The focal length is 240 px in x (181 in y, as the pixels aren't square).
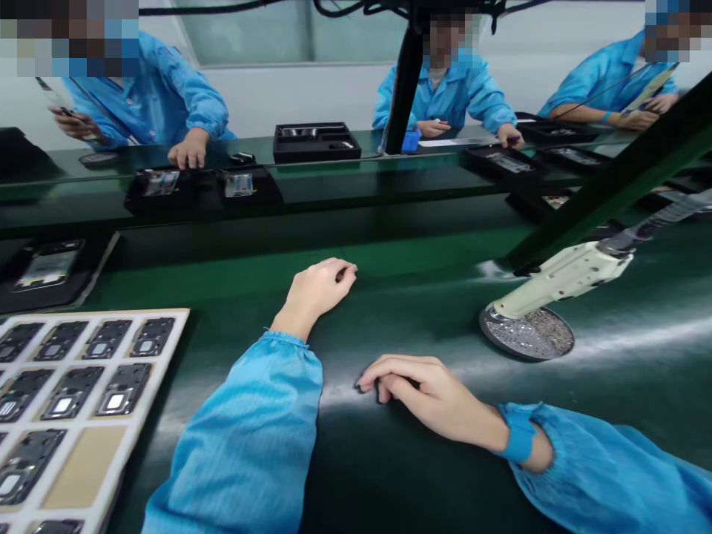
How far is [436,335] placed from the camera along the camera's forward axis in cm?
36.2

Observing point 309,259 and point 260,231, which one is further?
point 260,231

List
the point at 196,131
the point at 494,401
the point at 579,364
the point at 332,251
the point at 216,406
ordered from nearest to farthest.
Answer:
the point at 216,406
the point at 494,401
the point at 579,364
the point at 332,251
the point at 196,131

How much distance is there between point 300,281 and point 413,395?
23.3 cm

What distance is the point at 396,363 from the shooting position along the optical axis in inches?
10.09

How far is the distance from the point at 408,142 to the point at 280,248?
71.2 cm

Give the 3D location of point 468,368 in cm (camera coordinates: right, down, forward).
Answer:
(14.8, 17.9, 32.8)

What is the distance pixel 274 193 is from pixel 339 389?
1.974 ft

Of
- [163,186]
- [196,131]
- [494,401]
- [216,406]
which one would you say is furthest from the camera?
[196,131]

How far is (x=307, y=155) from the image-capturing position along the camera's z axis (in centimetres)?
79.5

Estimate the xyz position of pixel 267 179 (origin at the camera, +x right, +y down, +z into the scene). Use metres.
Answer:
(-0.256, -0.333, 0.677)

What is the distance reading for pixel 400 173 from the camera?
0.852 m

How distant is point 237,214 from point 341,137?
0.649 m

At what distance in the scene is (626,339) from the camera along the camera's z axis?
38.1cm

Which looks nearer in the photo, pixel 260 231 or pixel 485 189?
pixel 260 231

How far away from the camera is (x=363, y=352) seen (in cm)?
33.2

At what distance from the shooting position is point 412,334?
359 millimetres

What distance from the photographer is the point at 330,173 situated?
2.802 feet

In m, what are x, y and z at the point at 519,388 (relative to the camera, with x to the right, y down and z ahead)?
(0.201, 0.200, 0.310)

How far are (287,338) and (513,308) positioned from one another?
0.892 feet

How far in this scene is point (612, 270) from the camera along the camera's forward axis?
20.3cm

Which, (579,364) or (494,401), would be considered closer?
(494,401)

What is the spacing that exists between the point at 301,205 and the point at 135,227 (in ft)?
1.274
